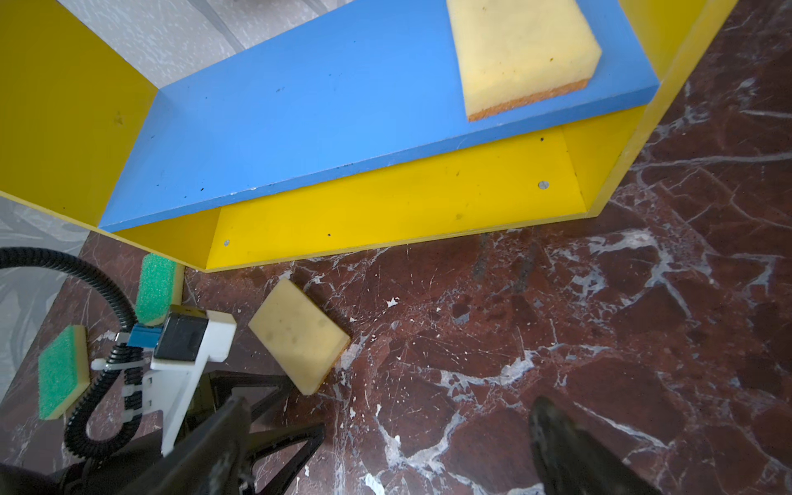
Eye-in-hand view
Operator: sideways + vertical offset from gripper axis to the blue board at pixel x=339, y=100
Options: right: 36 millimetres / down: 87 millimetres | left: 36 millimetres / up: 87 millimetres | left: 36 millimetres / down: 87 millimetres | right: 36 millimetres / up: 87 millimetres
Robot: left: 36 millimetres / up: 87 millimetres
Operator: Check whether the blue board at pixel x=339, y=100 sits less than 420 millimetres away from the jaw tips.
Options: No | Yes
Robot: Yes
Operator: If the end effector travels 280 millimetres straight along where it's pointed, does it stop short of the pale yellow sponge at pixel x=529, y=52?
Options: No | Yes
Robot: No
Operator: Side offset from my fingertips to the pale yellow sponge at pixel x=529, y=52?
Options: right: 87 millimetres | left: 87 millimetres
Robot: right: 87 millimetres
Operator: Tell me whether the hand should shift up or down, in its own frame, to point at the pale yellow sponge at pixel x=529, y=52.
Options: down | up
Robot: up
